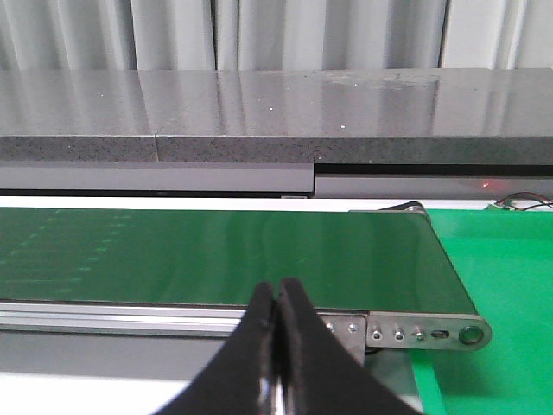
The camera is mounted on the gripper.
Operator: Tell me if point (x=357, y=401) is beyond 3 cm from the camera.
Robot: Yes
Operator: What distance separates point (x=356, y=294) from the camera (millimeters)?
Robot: The camera is 309 mm from point (x=356, y=294).
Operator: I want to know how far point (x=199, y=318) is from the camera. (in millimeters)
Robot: Maybe 302 mm.
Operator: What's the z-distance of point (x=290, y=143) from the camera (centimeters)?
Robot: 58.0 cm or so.
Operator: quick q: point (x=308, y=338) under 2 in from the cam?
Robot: No
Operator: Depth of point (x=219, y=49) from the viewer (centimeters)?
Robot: That's 116.4 cm.
